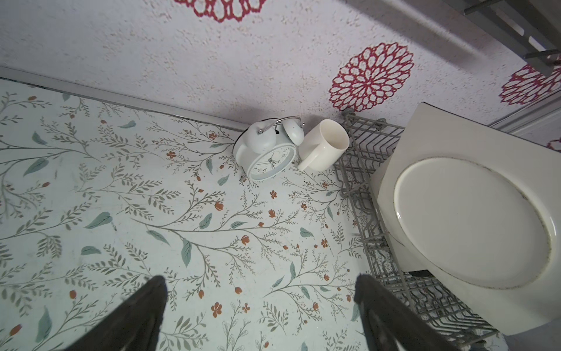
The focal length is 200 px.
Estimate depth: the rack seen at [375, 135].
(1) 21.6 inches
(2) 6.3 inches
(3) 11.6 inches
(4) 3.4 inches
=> (1) 21.6 inches
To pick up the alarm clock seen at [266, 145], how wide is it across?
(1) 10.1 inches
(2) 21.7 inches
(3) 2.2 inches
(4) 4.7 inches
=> (4) 4.7 inches
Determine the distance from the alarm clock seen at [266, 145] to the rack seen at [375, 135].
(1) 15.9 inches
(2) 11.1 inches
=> (1) 15.9 inches
